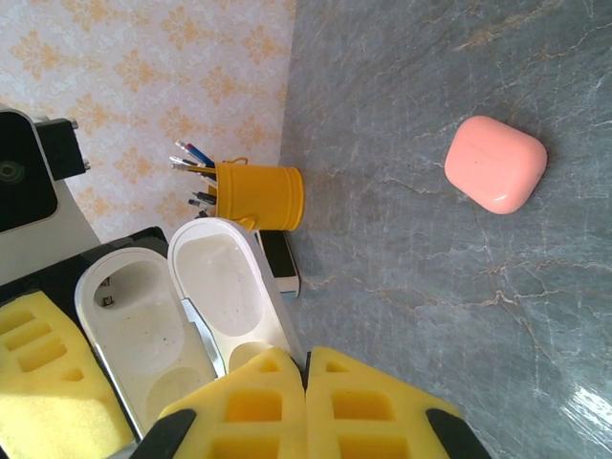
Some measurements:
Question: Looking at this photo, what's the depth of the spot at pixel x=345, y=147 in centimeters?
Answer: 40.0

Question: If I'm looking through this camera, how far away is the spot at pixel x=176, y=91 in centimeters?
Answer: 59.2

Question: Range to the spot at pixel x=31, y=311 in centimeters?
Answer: 11.3

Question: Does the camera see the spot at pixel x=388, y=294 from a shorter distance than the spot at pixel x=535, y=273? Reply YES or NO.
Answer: NO

